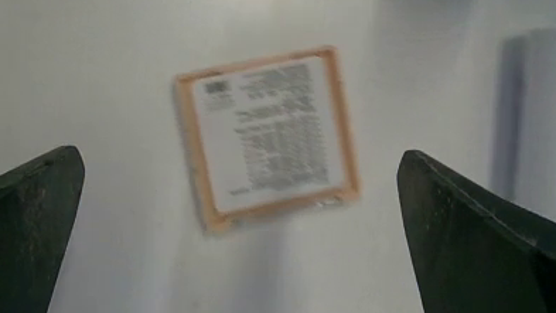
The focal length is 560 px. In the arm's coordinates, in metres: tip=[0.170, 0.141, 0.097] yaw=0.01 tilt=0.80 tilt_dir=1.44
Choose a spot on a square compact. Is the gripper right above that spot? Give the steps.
Square compact: pixel (268, 139)
Spot straight below the gripper: (215, 117)
Gap right in the image ≈ 0.023 m
Gap up in the image ≈ -0.010 m
Image right, in the arm's axes = (cos(yaw), sin(yaw)) = (cos(0.01), sin(0.01)) = (1.000, 0.010)
Image up, in the arm's axes = (-sin(yaw), cos(yaw)) = (-0.010, 1.000)
Move = gap right × image right + gap up × image up = 0.023 × (1.000, 0.010) + (-0.010) × (-0.010, 1.000) = (0.023, -0.010) m
New position = tip + move = (0.170, 0.141) + (0.023, -0.010) = (0.193, 0.131) m
Length of the move = √(0.023² + (-0.010)²) = 0.025 m
Lined up (within 0.02 m)? 0.025 ≥ 0.02, so no
